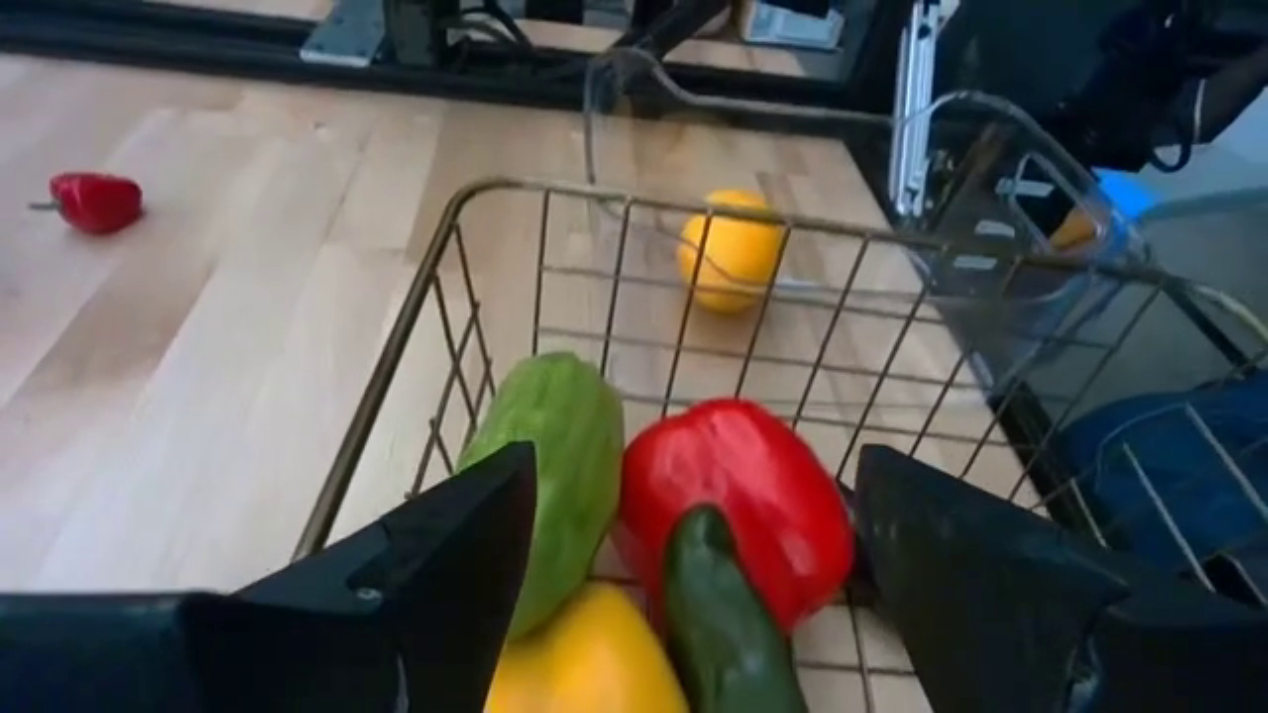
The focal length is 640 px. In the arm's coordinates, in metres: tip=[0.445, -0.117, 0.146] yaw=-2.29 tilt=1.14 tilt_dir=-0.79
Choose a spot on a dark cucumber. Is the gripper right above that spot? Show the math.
Dark cucumber: pixel (716, 614)
Where the gripper would land: (639, 642)
Gap right in the picture: about 0.020 m
Gap up in the picture: about 0.007 m
Picture right, in the arm's axes = (cos(yaw), sin(yaw)) = (cos(-2.29), sin(-2.29)) = (-0.659, -0.752)
Picture up, in the arm's axes = (-sin(yaw), cos(yaw)) = (0.752, -0.659)
Move = gap right * picture right + gap up * picture up = 0.020 * (-0.659, -0.752) + 0.007 * (0.752, -0.659) = (-0.008, -0.020) m
Goal = tip + move = (0.445, -0.117) + (-0.008, -0.020) = (0.437, -0.137) m
Length of the move = sqrt((-0.008)^2 + (-0.020)^2) = 0.022 m
Lined up (within 0.02 m)? 0.022 >= 0.02, so no
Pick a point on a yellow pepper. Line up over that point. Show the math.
Yellow pepper: pixel (585, 664)
Where the gripper would land: (639, 642)
Gap right in the picture: about -0.013 m
Gap up in the picture: about -0.006 m
Picture right, in the arm's axes = (cos(yaw), sin(yaw)) = (cos(-2.29), sin(-2.29)) = (-0.659, -0.752)
Picture up, in the arm's axes = (-sin(yaw), cos(yaw)) = (0.752, -0.659)
Move = gap right * picture right + gap up * picture up = -0.013 * (-0.659, -0.752) + (-0.006) * (0.752, -0.659) = (0.004, 0.014) m
Goal = tip + move = (0.445, -0.117) + (0.004, 0.014) = (0.449, -0.103) m
Length of the move = sqrt(0.004^2 + 0.014^2) = 0.015 m
Already lined up (within 0.02 m)? 0.015 < 0.02, so yes
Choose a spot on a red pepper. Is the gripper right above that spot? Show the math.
Red pepper: pixel (724, 504)
Where the gripper would land: (639, 642)
Gap right in the picture: about 0.027 m
Gap up in the picture: about 0.045 m
Picture right, in the arm's axes = (cos(yaw), sin(yaw)) = (cos(-2.29), sin(-2.29)) = (-0.659, -0.752)
Picture up, in the arm's axes = (-sin(yaw), cos(yaw)) = (0.752, -0.659)
Move = gap right * picture right + gap up * picture up = 0.027 * (-0.659, -0.752) + 0.045 * (0.752, -0.659) = (0.016, -0.050) m
Goal = tip + move = (0.445, -0.117) + (0.016, -0.050) = (0.461, -0.167) m
Length of the move = sqrt(0.016^2 + (-0.050)^2) = 0.052 m
Lined up (within 0.02 m)? 0.052 >= 0.02, so no
